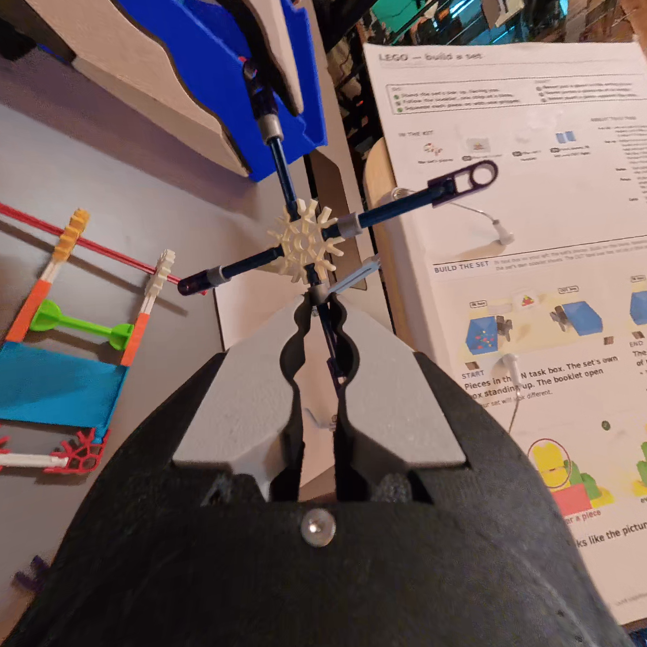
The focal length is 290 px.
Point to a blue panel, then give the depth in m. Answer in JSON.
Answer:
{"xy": [46, 383], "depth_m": 0.166}

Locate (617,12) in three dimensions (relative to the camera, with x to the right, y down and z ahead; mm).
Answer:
(4322, -4562, 4352)

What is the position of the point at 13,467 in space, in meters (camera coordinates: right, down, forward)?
(-0.162, 0.075, 0.152)

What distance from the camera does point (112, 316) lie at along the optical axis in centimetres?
20.7

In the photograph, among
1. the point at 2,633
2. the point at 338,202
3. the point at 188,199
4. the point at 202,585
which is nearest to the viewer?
the point at 202,585

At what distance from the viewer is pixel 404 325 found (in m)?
0.204

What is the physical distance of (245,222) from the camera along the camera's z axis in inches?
13.12

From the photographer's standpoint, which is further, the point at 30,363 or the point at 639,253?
the point at 639,253

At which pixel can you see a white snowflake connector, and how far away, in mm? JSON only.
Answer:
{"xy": [304, 240], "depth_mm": 133}

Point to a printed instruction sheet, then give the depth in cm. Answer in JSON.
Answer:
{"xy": [540, 239], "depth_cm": 22.8}

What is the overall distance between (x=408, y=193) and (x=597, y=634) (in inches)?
8.24

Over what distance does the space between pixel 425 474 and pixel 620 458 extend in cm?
22.9

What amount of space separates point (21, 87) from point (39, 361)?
0.191m

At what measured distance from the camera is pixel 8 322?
16.5cm

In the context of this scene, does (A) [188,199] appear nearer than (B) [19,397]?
No

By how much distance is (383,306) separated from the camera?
0.562 metres

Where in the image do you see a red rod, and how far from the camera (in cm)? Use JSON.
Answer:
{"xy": [27, 216], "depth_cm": 17.4}

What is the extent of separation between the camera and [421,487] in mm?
60

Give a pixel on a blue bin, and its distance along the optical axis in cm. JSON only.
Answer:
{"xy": [206, 68], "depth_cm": 23.1}

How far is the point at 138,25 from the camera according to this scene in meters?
0.091

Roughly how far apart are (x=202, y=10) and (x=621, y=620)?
0.649 meters

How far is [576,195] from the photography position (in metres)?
0.240
